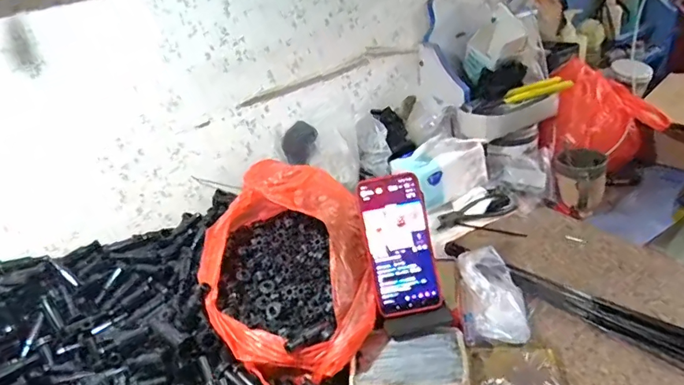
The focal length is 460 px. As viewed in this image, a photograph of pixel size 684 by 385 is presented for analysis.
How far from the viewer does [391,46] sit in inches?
36.54

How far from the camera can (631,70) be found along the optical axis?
1028 millimetres

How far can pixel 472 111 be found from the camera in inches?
34.34

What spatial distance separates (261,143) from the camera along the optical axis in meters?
0.849

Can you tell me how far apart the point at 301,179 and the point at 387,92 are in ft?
1.296

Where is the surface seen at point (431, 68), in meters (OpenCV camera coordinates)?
(0.183, -0.254, 0.948)

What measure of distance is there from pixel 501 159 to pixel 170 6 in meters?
0.606

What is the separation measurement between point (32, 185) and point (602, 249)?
2.804 feet

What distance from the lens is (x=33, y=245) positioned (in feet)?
2.347

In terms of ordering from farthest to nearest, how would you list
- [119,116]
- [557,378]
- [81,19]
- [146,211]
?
1. [146,211]
2. [119,116]
3. [81,19]
4. [557,378]

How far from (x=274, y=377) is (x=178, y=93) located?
0.469 m

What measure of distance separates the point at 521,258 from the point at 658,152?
49.9cm

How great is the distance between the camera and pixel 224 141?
0.815 metres

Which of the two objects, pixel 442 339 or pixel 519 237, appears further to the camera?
pixel 519 237

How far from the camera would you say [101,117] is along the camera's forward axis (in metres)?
0.702

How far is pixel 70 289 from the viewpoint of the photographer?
68.9cm

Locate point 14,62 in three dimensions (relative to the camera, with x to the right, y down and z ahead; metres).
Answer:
(-0.441, -0.174, 0.622)

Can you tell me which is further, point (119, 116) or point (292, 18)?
point (292, 18)

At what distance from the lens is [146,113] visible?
731 mm

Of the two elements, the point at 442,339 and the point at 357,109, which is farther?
the point at 357,109

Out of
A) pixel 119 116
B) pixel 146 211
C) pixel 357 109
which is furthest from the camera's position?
pixel 357 109

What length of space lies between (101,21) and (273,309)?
47.3cm

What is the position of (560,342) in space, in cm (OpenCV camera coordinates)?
(26.3, 18.0, 55.6)
